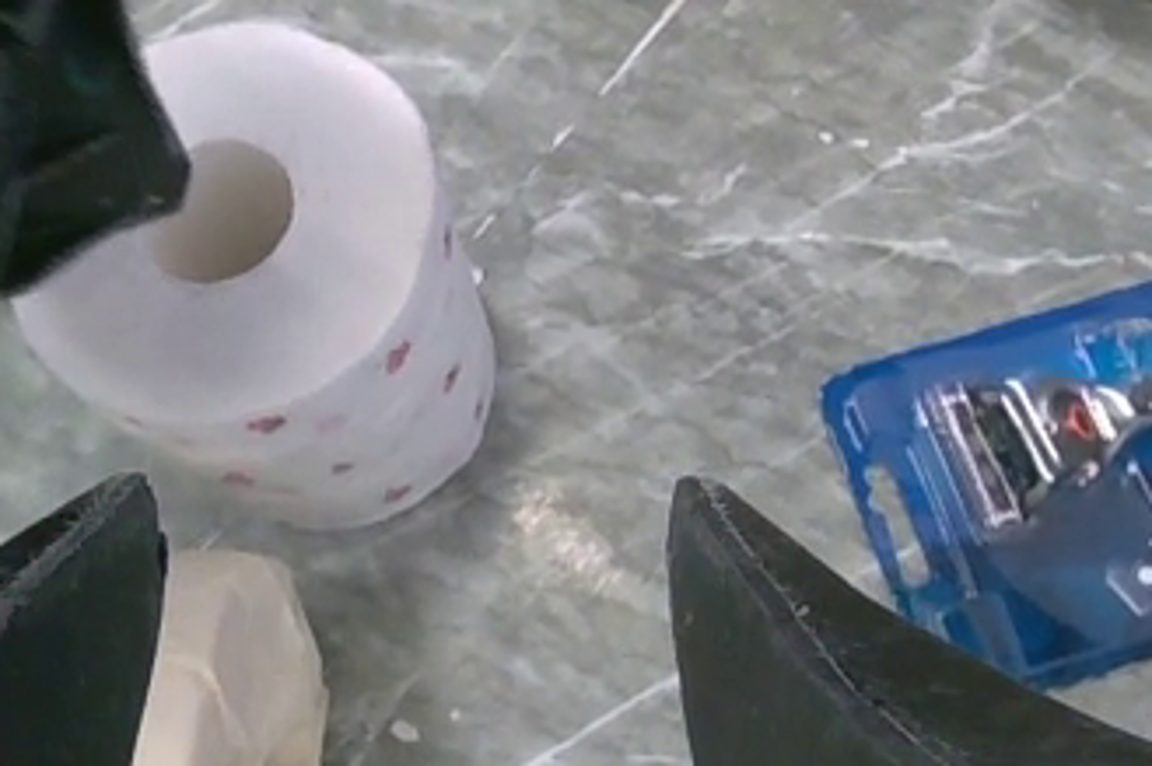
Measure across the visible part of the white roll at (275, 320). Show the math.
True size ≈ 10.5 cm
Edge pixels: (197, 469), (398, 89)
Apparent size = √((398 − 197)² + (469 − 89)²) = 430 px
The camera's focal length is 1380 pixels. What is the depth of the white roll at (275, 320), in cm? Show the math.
Distance from the camera = focal length × true size / apparent size = 1380 × 10.5 / 430 = 33.7 cm
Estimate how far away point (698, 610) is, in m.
0.127
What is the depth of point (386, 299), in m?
0.318
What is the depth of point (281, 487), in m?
0.366
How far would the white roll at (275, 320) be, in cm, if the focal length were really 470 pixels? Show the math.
Distance from the camera = focal length × true size / apparent size = 470 × 10.5 / 430 = 11.5 cm
